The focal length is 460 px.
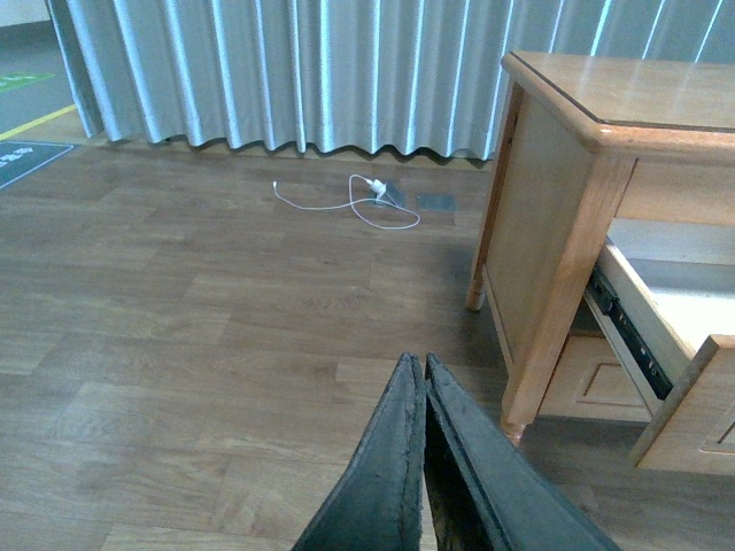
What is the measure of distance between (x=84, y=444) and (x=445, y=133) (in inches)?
59.49

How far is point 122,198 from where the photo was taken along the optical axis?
140.6 centimetres

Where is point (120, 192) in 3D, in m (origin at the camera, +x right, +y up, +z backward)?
(-0.784, 0.285, -1.444)

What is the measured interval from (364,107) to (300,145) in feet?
0.916

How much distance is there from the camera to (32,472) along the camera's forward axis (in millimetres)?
656

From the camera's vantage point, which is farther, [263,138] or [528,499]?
[263,138]

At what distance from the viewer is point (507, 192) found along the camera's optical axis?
0.769m

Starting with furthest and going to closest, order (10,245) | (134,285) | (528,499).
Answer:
(10,245) → (134,285) → (528,499)

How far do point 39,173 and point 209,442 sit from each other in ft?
4.427

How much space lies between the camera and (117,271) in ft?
3.559

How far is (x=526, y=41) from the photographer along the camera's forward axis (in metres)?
1.518

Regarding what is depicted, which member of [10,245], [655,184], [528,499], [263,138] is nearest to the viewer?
[528,499]

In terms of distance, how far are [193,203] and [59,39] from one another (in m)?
0.786

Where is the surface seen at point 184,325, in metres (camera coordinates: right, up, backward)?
(-0.375, -0.089, -0.937)

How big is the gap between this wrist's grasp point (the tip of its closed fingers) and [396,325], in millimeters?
866

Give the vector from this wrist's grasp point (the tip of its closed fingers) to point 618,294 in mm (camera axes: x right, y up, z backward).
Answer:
(237, 6, -346)

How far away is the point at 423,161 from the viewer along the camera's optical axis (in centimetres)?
178.9

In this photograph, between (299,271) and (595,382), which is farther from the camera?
(299,271)

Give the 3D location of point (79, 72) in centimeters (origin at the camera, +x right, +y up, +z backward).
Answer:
(-102.8, 74.9, -162.3)

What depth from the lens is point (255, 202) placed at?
4.660 ft

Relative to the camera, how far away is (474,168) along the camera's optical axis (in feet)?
5.764

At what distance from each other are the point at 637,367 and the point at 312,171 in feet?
4.584

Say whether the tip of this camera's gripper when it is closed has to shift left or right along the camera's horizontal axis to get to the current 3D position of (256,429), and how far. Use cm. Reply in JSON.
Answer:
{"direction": "left", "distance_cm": 18.8}

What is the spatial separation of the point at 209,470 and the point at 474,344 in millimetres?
534

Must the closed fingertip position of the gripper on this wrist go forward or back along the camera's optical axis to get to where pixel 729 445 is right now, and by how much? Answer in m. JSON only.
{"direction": "forward", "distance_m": 0.254}

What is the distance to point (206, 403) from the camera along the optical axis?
77.3 cm
